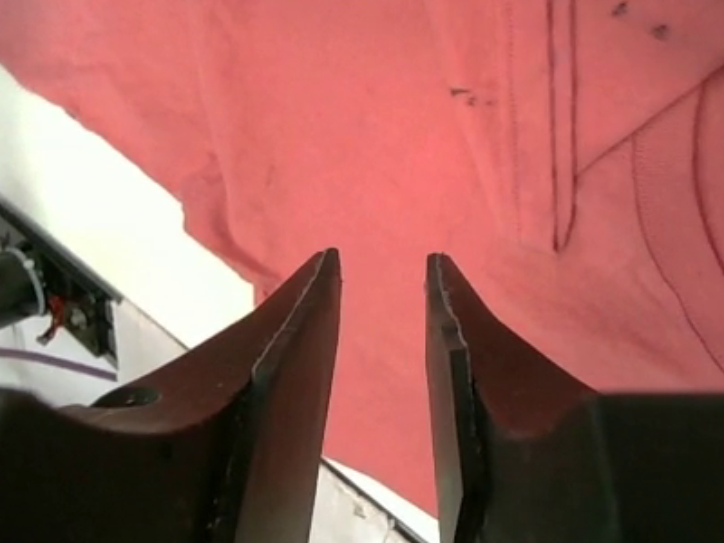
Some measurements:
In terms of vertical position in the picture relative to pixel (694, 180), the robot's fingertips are further down.
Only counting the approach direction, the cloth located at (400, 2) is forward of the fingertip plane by 16 centimetres.
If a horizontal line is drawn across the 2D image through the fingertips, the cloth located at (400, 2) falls above it.
